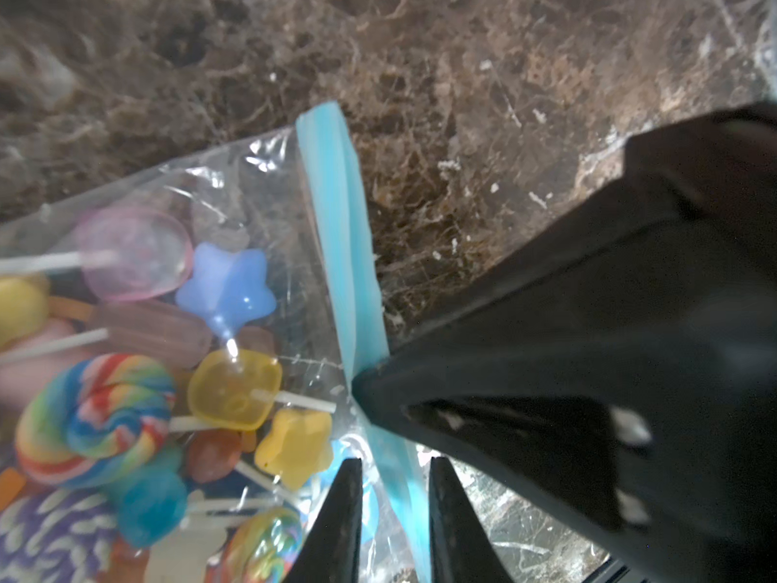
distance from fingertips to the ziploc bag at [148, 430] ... 6.4 centimeters
